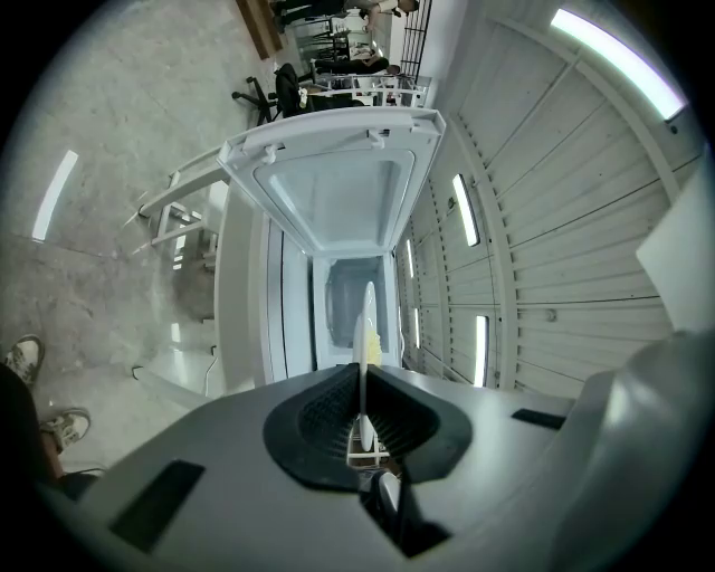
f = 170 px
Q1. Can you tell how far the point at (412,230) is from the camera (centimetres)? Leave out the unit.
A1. 473.3

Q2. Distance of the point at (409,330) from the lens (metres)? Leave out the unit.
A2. 4.684

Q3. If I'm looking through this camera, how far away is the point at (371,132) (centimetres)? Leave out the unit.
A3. 12.6

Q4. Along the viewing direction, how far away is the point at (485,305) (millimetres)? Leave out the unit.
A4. 2221

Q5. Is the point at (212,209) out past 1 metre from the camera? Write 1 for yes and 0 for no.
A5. 0

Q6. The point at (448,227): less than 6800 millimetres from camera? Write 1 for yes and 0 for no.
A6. 1

